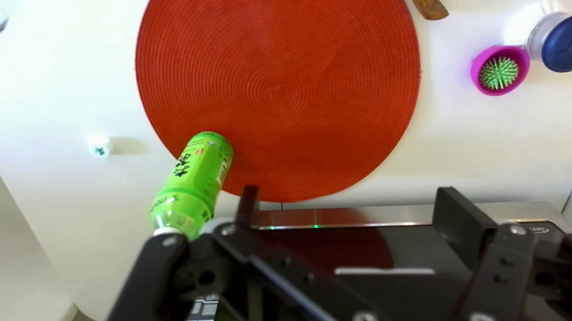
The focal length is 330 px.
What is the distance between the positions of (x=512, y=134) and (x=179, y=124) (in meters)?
0.47

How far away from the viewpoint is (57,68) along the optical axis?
44.4 centimetres

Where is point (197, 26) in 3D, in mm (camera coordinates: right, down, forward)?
(-111, -169, 408)

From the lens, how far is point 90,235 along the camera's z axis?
1.955 ft

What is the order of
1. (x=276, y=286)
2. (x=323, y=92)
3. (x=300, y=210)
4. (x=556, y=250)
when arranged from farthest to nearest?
(x=300, y=210) > (x=323, y=92) > (x=556, y=250) > (x=276, y=286)

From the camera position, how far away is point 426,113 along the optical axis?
1.487 ft

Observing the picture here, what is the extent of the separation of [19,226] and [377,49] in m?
0.70

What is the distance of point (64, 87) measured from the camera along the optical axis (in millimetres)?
456

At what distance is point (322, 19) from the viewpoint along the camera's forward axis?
39.8cm

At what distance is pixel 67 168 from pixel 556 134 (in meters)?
0.73

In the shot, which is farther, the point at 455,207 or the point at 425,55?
the point at 425,55

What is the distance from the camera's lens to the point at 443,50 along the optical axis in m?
0.41

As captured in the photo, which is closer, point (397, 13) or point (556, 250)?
point (556, 250)

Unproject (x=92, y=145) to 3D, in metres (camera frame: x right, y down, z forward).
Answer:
(-0.292, -0.024, 0.492)

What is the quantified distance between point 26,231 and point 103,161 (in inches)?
10.55

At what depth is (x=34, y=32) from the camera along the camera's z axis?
0.42m

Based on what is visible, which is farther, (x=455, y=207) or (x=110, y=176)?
(x=110, y=176)

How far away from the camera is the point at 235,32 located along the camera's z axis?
16.14 inches

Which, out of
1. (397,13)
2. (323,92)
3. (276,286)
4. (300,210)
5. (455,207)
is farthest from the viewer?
(300,210)

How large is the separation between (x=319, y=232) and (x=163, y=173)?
0.859 feet

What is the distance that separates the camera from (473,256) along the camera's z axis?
130mm

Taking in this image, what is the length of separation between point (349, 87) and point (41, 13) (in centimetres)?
40.0

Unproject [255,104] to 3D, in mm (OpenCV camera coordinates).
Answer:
(-44, -80, 456)
